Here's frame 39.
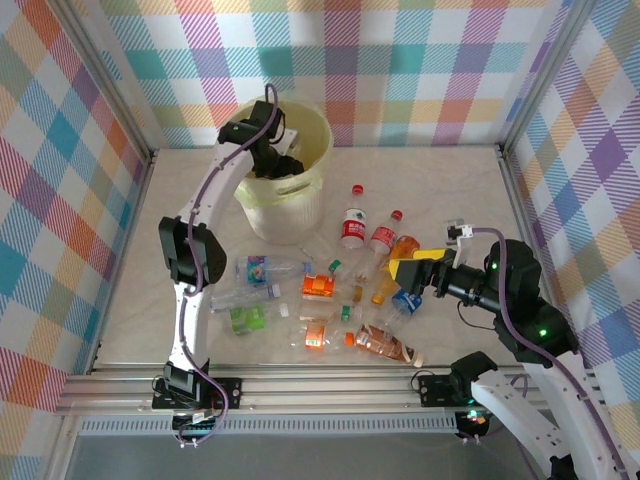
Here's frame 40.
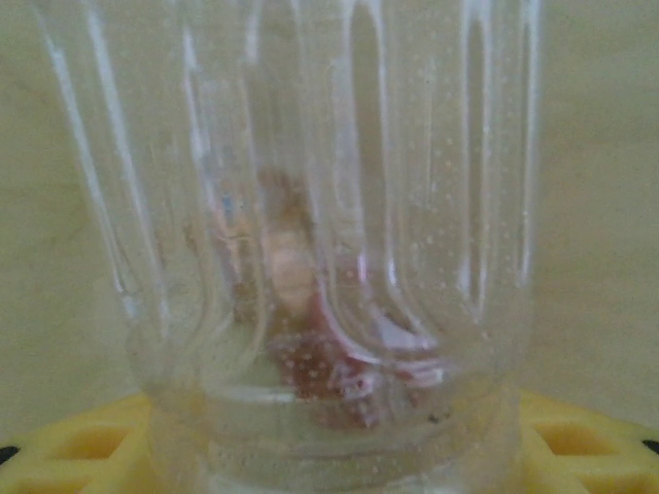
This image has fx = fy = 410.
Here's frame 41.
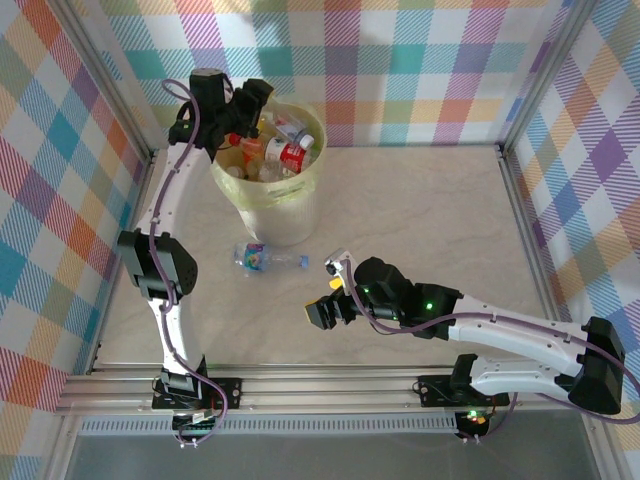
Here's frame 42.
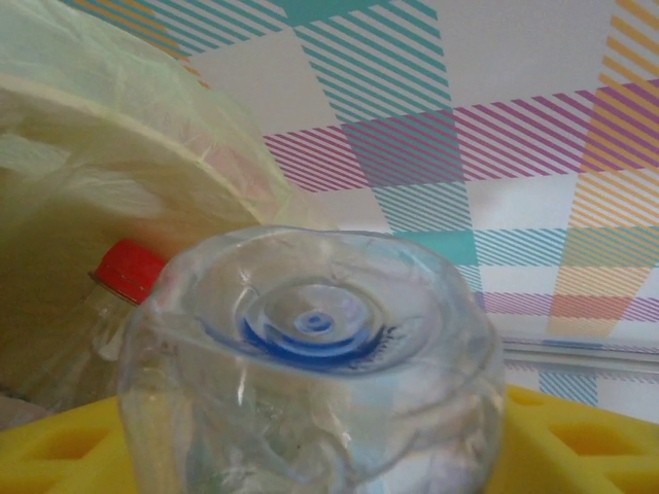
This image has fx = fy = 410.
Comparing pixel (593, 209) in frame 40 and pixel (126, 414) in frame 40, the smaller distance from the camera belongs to pixel (126, 414) in frame 40.
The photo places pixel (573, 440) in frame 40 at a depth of 2.7 in.
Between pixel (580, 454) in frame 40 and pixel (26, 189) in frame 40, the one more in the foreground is pixel (580, 454) in frame 40.
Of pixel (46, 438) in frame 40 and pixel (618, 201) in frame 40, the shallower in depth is pixel (46, 438) in frame 40.
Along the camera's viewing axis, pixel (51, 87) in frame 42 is 2.9 in out.
